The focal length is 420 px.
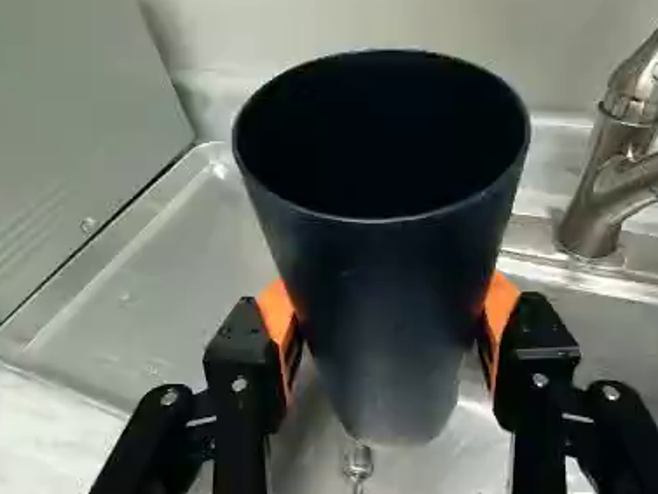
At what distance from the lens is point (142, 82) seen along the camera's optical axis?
47.0cm

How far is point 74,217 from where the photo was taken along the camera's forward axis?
45.1 cm

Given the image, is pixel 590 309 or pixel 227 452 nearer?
pixel 227 452

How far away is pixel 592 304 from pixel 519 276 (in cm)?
7.3

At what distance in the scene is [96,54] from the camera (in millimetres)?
420

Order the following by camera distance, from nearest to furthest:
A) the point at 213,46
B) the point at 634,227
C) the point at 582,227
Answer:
the point at 582,227
the point at 634,227
the point at 213,46

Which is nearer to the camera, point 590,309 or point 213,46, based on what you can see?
point 590,309

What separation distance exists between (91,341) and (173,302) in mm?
74

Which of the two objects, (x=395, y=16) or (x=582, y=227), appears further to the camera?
(x=395, y=16)

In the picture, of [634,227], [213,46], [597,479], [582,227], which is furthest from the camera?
[213,46]

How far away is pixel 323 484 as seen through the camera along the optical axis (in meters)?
0.489

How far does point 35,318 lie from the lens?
42.7 centimetres

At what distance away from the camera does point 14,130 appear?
0.382 meters

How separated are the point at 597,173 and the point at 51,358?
49.5 cm

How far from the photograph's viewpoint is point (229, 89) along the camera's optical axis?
1.746 ft

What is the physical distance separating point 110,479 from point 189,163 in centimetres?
48.1

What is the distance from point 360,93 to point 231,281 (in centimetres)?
37.1

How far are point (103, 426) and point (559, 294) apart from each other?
0.405m

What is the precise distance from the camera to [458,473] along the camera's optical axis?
18.82 inches

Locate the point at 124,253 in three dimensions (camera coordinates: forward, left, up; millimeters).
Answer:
(502, 225, -6)

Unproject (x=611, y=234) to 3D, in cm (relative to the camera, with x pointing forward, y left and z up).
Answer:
(33.9, -25.1, 0.9)

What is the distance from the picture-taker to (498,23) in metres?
0.365

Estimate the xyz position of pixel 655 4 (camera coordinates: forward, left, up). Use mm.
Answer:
(301, -279, 207)
